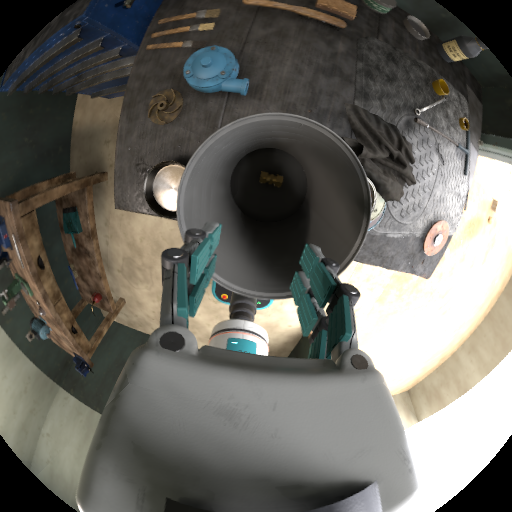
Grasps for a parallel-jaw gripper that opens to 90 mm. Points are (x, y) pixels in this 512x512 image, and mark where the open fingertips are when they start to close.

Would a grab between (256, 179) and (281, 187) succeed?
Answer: No

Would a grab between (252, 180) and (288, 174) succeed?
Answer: Yes

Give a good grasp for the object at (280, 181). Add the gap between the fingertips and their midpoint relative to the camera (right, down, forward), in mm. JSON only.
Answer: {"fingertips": [[258, 174], [283, 182]], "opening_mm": 65, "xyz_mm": [36, -186, 426]}

